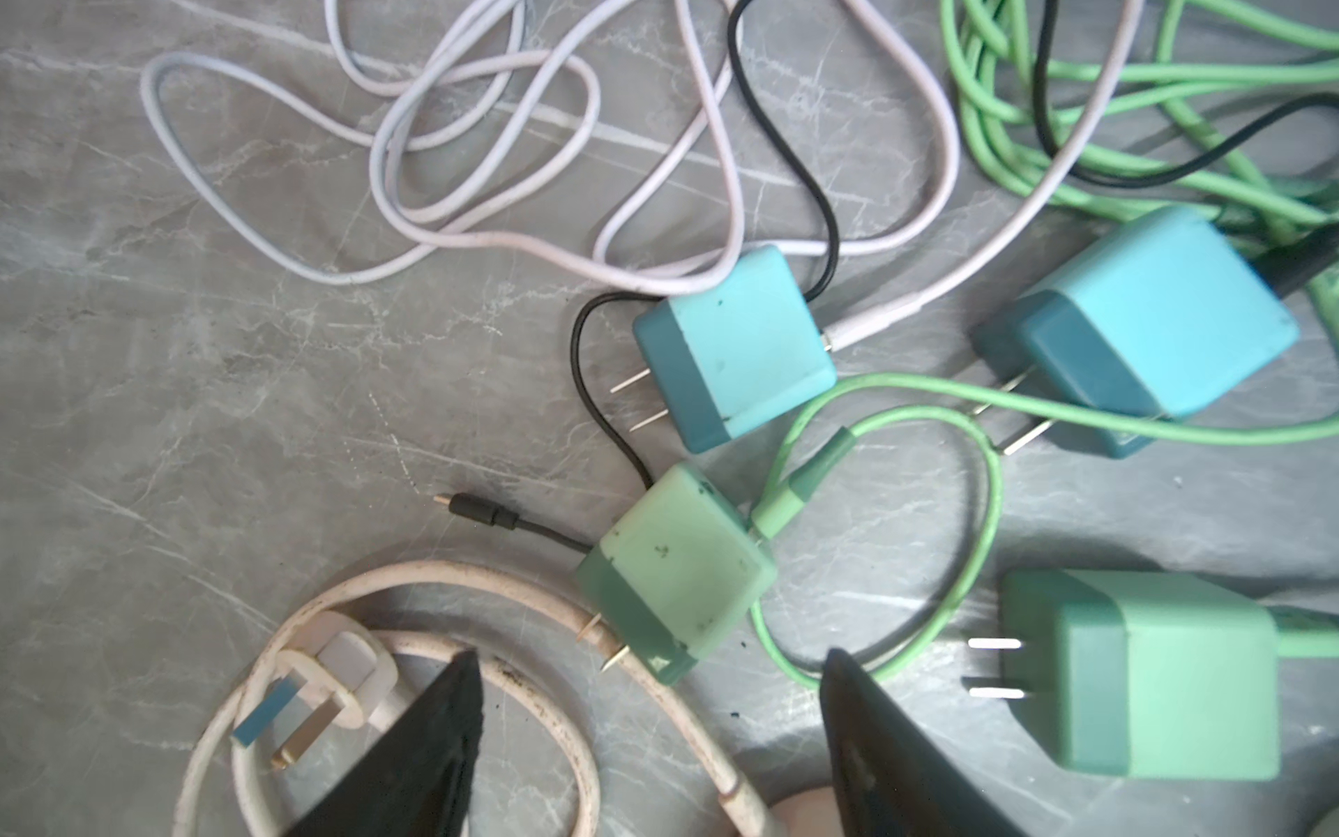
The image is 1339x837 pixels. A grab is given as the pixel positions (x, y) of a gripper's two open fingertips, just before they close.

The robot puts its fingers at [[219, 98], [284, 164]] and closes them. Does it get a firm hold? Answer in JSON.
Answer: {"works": false, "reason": "finger_hits_object"}

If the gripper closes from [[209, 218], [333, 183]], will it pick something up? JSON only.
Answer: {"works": true}

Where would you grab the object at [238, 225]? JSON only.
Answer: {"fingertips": [[238, 209], [290, 163]]}

